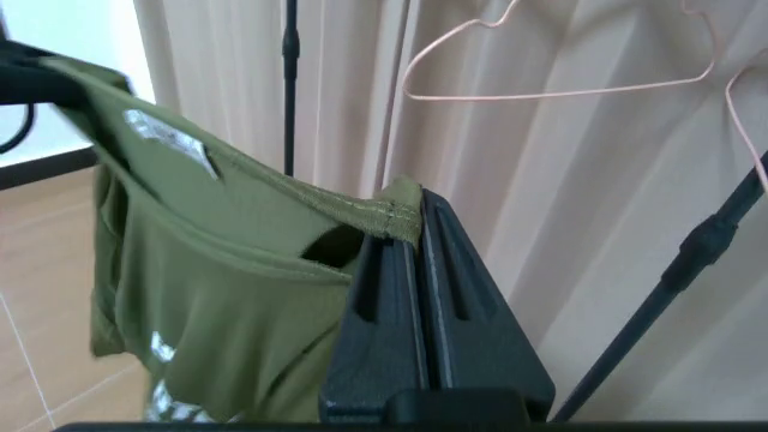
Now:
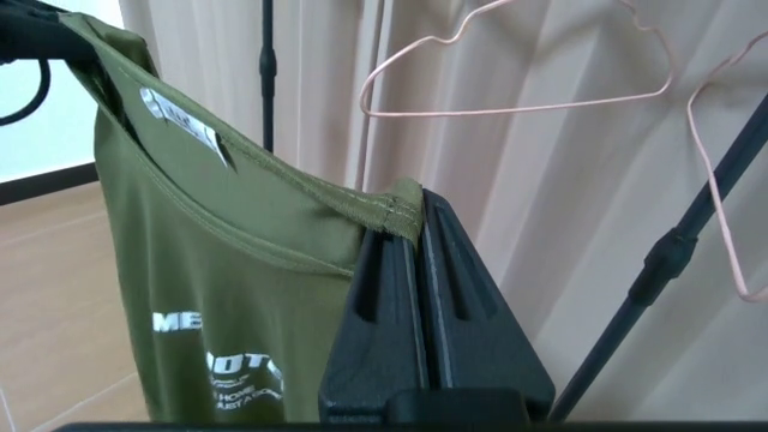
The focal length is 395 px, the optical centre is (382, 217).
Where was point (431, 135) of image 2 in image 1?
[455, 120]
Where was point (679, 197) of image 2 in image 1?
[712, 184]
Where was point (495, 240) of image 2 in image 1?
[517, 226]
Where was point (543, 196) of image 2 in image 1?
[569, 182]
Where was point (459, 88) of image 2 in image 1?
[486, 72]
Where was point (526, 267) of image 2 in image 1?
[548, 253]
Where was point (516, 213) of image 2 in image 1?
[540, 199]
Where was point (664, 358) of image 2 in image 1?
[686, 344]
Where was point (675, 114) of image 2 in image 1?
[712, 100]
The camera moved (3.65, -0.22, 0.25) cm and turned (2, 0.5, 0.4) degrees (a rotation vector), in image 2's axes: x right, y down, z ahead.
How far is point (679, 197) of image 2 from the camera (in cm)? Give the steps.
Match in image 1: (712, 184)
Lens distortion: small
With the camera's turn undone = (712, 184) rotated by (-2, -0.5, -0.4) degrees = (705, 196)
Parallax in x = 705 − 679 = 26 px
Pixels from centre = 705 − 382 = 323 px
Depth = (focal length × move right − pixels from centre × move ahead) ÷ parallax = (395 × 3.65 − 323 × 0.25) ÷ 26 = (1441.75 − 80.75) ÷ 26 = 1361 ÷ 26 = 52.3 cm
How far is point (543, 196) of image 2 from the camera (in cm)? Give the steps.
Match in image 1: (569, 182)
Lens distortion: small
With the camera's turn undone = (569, 182) rotated by (-2, -0.5, -0.4) degrees = (564, 195)
Parallax in x = 564 − 543 = 21 px
Pixels from centre = 564 − 382 = 182 px
Depth = (focal length × move right − pixels from centre × move ahead) ÷ parallax = (395 × 3.65 − 182 × 0.25) ÷ 21 = (1441.75 − 45.5) ÷ 21 = 1396.25 ÷ 21 = 66.5 cm
